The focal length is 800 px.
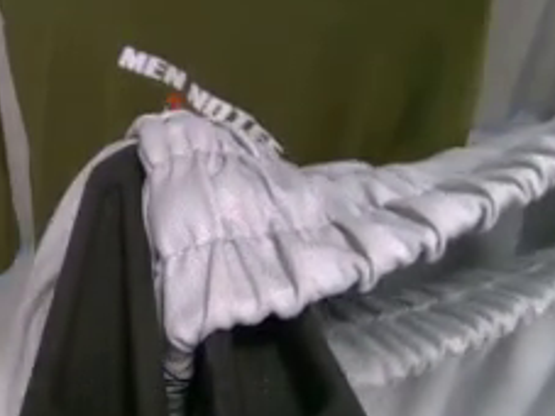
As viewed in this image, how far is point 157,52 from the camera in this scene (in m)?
0.57

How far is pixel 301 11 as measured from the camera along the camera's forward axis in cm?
49.6

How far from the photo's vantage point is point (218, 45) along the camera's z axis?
1.771ft

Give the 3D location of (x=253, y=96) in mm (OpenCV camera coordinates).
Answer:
(-18, -76, 549)

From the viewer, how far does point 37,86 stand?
643mm

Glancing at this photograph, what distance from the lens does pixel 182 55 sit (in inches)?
22.06

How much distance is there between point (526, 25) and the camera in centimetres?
171.5

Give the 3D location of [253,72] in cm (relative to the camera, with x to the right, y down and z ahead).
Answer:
(-1.8, -9.0, 53.9)

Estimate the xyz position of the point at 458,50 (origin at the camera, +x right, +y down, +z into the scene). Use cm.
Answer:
(9.5, -8.7, 46.7)

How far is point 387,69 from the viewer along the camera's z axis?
1.601 feet

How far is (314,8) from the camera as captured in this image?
490mm

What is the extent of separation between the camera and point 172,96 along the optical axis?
1.907 feet
